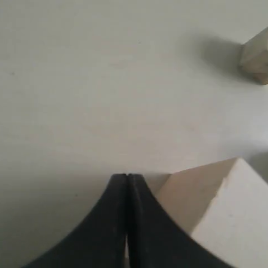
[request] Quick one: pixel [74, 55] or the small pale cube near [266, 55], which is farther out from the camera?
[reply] small pale cube near [266, 55]
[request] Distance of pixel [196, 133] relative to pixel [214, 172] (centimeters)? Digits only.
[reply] 9.1
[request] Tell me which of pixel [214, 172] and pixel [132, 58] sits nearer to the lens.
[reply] pixel [214, 172]
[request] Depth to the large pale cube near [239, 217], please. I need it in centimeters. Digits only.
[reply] 14.8
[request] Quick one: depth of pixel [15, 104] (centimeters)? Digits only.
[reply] 20.3
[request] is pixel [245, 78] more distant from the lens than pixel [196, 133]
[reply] Yes.
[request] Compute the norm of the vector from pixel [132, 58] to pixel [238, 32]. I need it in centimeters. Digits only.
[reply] 15.3
